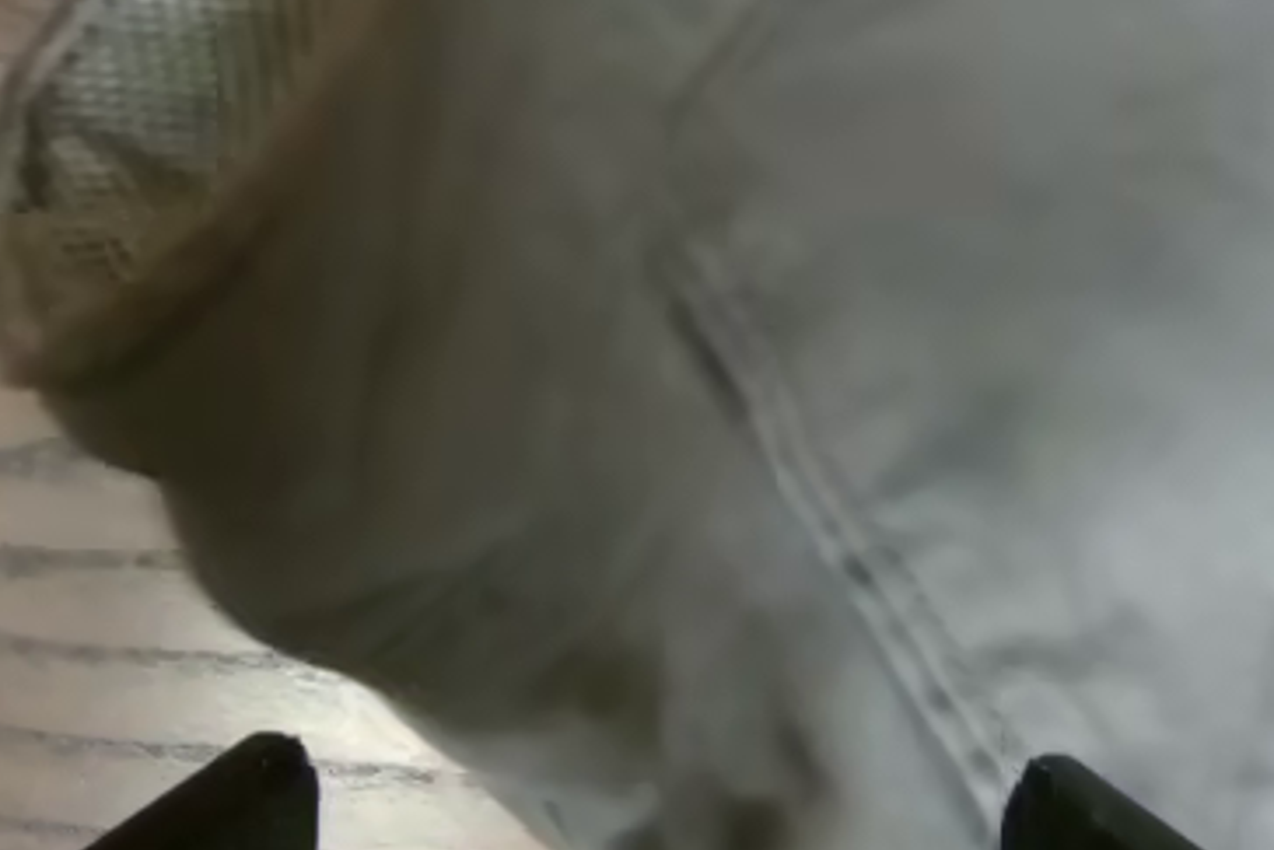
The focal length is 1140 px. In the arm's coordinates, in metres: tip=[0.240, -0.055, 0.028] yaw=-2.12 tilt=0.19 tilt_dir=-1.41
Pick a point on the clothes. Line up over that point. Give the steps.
Clothes: at (701, 466)
Where the gripper would land: (624, 633)
Error right in the picture ≈ 0.008 m
Error up in the picture ≈ 0.019 m
Picture right, in the arm's axes = (cos(yaw), sin(yaw)) = (cos(-2.12), sin(-2.12)) = (-0.522, -0.853)
Picture up, in the arm's axes = (-sin(yaw), cos(yaw)) = (0.853, -0.522)
Move = error right × picture right + error up × picture up = 0.008 × (-0.522, -0.853) + 0.019 × (0.853, -0.522) = (0.012, -0.017) m
New position = tip + move = (0.240, -0.055) + (0.012, -0.017) = (0.252, -0.072) m
Distance to move = √(0.012² + (-0.017)²) = 0.021 m
Lined up before moving (within 0.02 m)? 0.021 ≥ 0.02, so no
